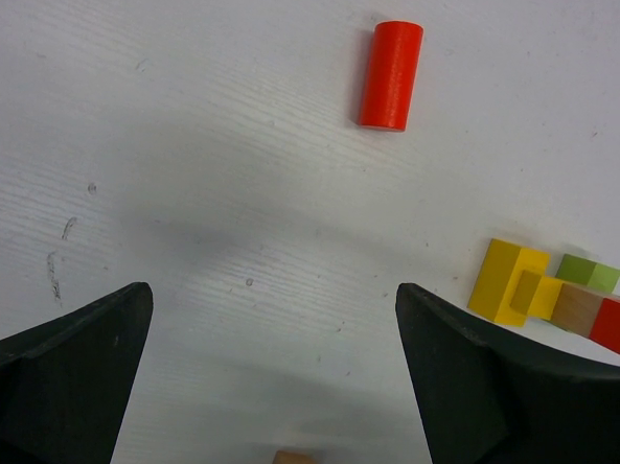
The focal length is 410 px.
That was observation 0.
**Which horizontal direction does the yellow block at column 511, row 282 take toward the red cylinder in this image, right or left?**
Left

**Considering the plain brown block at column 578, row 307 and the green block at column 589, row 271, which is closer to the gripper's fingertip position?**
The plain brown block

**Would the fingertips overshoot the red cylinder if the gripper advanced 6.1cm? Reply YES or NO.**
NO

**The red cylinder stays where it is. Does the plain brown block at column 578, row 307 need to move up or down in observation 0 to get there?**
Up

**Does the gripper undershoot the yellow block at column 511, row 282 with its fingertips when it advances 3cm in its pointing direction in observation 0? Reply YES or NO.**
YES

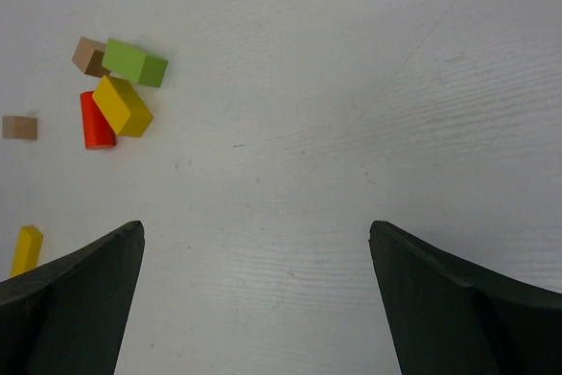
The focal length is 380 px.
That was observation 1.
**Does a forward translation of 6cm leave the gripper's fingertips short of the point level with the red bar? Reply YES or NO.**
YES

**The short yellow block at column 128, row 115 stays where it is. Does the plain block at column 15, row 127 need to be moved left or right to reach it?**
Right

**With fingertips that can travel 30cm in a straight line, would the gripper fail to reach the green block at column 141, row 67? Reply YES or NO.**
NO

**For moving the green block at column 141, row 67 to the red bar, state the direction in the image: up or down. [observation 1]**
Down

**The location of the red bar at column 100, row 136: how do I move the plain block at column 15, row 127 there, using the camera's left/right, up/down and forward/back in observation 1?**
12cm to the right, 2cm down, 7cm back

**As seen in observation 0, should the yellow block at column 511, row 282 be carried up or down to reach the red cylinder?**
Up

